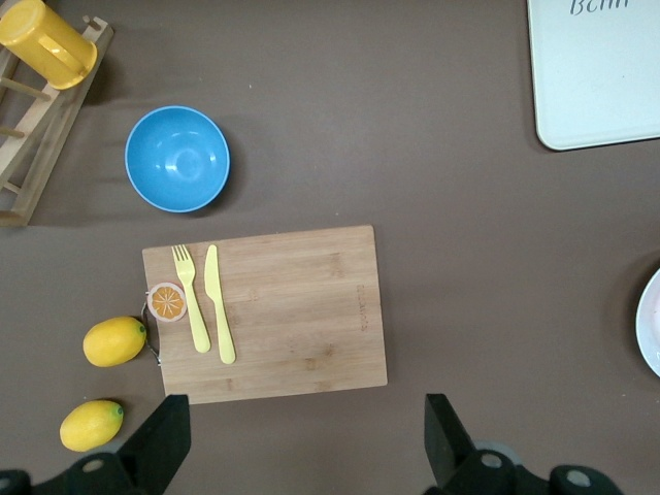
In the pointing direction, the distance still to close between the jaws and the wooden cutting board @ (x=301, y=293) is 0.408 m.
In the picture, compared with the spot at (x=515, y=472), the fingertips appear higher.
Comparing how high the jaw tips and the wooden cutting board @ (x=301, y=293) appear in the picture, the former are lower.
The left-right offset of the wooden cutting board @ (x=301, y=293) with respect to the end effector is 0.036 m left.
